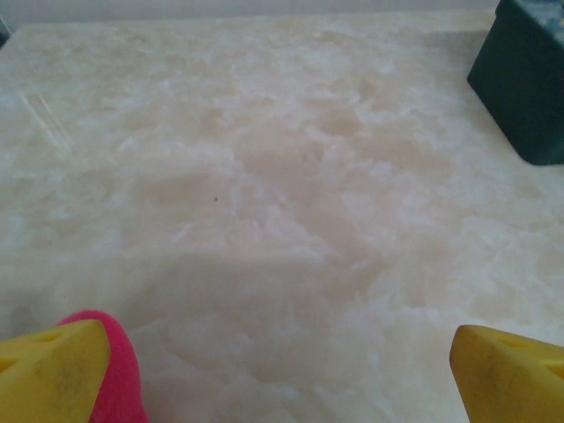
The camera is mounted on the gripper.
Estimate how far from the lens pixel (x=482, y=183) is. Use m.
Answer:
Approximately 0.254m.
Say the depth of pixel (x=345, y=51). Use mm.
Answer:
Approximately 363mm.
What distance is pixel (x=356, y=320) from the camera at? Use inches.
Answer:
Approximately 7.7in.
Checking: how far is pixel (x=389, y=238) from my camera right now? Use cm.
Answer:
Approximately 22.7cm.
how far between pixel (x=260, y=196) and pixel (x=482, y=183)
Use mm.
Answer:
Approximately 164mm.
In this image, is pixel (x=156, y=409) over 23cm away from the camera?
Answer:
No.
